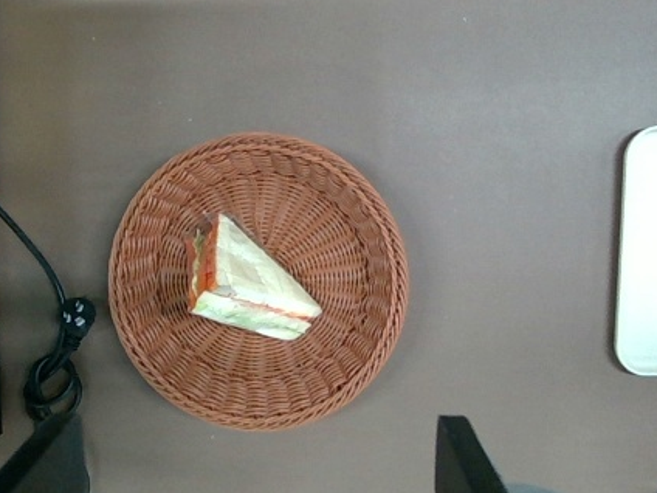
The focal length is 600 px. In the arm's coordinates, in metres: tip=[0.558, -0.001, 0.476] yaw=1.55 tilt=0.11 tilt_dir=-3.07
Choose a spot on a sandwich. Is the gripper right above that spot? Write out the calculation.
Sandwich: pixel (248, 281)
Going straight down, the gripper lands at: (300, 256)
Error right in the image ≈ -0.044 m
Error up in the image ≈ -0.012 m
Image right, in the arm's axes = (cos(yaw), sin(yaw)) = (cos(1.55), sin(1.55)) = (0.021, 1.000)
Image up, in the arm's axes = (-sin(yaw), cos(yaw)) = (-1.000, 0.021)
Move = error right × image right + error up × image up = -0.044 × (0.021, 1.000) + (-0.012) × (-1.000, 0.021) = (0.011, -0.044) m
New position = tip + move = (0.558, -0.001) + (0.011, -0.044) = (0.569, -0.045) m
Length of the move = √(0.011² + (-0.044)²) = 0.045 m
Lined up (within 0.02 m)? 0.045 ≥ 0.02, so no
